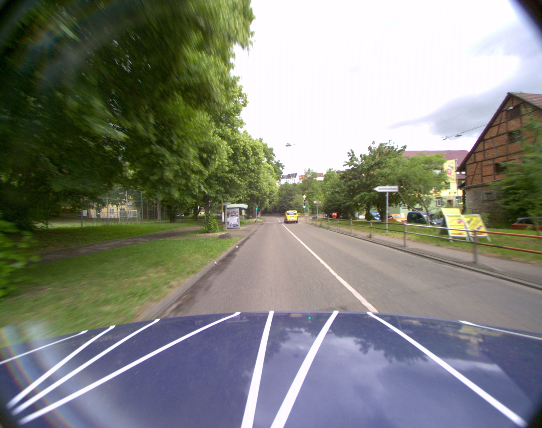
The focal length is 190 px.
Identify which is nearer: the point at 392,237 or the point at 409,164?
the point at 392,237

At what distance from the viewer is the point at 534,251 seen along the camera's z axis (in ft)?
19.5

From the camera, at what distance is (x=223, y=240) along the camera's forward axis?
35.5 ft

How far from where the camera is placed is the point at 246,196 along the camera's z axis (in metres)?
24.4

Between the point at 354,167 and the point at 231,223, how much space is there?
13090 millimetres

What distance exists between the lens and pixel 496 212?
1768 centimetres

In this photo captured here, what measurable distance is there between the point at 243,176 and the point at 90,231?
1133 cm

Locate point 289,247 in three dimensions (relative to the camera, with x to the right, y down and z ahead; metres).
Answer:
(0.82, 1.45, 8.79)

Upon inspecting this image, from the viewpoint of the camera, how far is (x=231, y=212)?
19.7 meters

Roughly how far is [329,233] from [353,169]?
24.0ft

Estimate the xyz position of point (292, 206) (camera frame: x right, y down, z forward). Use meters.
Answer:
(7.18, -3.45, 66.51)

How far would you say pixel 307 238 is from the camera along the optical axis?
11.4 metres

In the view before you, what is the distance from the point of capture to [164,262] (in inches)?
246

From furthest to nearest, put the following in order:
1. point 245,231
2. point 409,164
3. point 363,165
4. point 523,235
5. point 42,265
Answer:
point 245,231
point 363,165
point 409,164
point 523,235
point 42,265

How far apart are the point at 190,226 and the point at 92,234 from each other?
12.5 metres

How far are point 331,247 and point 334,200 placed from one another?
2154 cm

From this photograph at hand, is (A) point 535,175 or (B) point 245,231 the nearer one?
(A) point 535,175

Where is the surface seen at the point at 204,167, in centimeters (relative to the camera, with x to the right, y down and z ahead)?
(-214, -154, 602)

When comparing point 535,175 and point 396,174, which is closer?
point 535,175

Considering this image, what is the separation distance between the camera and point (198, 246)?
9406mm

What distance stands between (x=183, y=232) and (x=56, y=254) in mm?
9706

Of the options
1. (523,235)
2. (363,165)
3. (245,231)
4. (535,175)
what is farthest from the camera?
(245,231)

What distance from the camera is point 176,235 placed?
15.3 meters
